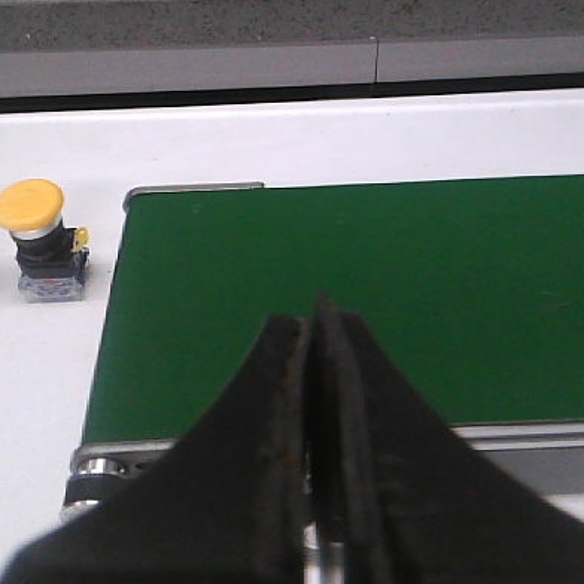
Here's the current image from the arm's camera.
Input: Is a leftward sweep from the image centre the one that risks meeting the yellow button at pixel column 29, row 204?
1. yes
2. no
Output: 1.
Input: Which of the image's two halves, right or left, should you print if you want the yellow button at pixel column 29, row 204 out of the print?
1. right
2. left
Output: 1.
